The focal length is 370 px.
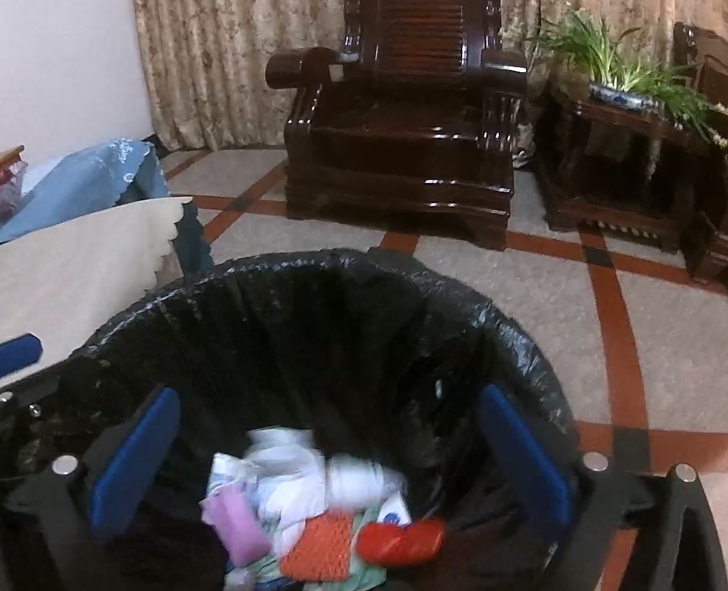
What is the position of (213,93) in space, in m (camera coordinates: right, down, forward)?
(-0.913, -1.254, 1.923)

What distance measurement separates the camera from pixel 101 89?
161.1 cm

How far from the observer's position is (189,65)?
1826 millimetres

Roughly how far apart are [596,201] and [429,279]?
1.294 meters

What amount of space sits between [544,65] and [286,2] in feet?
4.434

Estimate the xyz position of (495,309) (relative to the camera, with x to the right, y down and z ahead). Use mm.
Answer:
(86, 10, 235)

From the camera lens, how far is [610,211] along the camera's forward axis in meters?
1.158

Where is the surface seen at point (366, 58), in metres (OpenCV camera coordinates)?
(0.033, -1.038, 1.403)

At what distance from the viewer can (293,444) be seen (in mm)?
352

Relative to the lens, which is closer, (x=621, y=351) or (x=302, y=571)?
(x=302, y=571)

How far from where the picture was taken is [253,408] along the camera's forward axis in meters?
0.332

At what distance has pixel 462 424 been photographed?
0.815 feet

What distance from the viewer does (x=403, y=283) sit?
0.851 ft

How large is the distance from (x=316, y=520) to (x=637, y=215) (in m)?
1.466

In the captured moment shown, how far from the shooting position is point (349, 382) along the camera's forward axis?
1.050 feet

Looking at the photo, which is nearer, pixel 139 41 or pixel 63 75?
pixel 63 75

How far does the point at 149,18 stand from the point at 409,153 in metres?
2.135

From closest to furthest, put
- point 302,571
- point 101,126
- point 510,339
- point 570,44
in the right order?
point 510,339 < point 302,571 < point 570,44 < point 101,126

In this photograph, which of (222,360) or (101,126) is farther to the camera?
(101,126)

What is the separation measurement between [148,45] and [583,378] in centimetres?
288.2

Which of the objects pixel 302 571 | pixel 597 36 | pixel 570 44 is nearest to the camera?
pixel 302 571

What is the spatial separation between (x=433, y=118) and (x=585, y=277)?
0.743 m

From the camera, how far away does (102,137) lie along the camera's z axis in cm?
174.2
